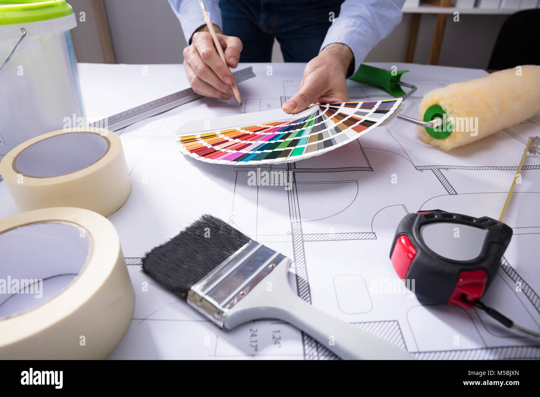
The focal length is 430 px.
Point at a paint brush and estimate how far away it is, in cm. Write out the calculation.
Position in the image: (250, 286)
Edges: (155, 247), (412, 357)
Span in pixels = √((412 − 155)² + (357 − 247)²) = 280 px
Actual span ≈ 19.5 cm
Distance from the camera = focal length × actual span ÷ span in pixels = 430 × 19.5 ÷ 280 = 29.9 cm
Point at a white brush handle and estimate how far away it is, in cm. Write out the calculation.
Position in the image: (309, 319)
Edges: (247, 294), (412, 359)
Span in pixels = √((412 − 247)² + (359 − 294)²) = 177 px
Actual span ≈ 11.7 cm
Distance from the camera = focal length × actual span ÷ span in pixels = 430 × 11.7 ÷ 177 = 28.4 cm
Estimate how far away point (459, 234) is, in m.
0.314
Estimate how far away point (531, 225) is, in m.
0.361
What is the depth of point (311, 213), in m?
0.376
